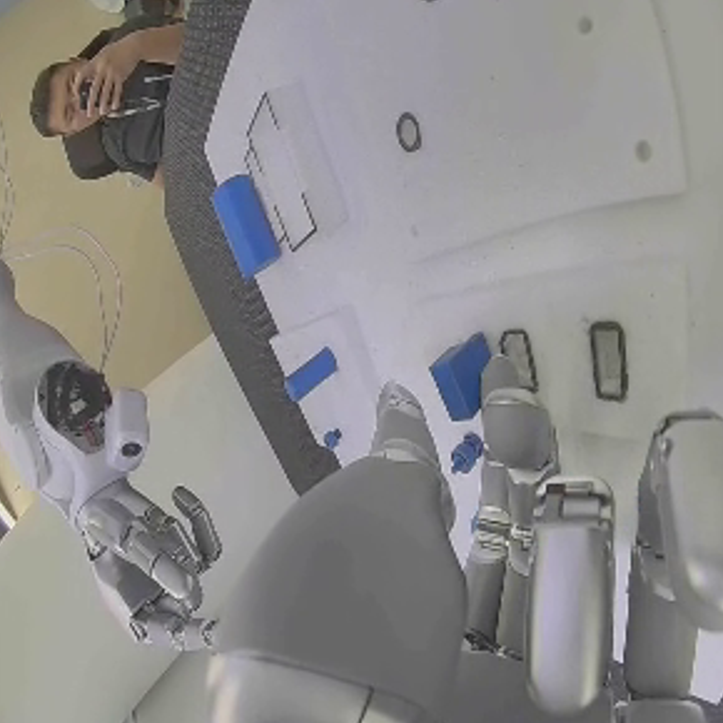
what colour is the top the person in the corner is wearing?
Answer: black
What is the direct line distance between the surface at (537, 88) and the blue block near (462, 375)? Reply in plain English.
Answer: Roughly 8.1cm in a straight line.
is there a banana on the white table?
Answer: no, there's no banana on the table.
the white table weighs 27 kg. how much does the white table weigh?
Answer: 27 kg
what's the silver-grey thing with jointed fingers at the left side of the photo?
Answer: it's a robot hand on the end of a robot arm.
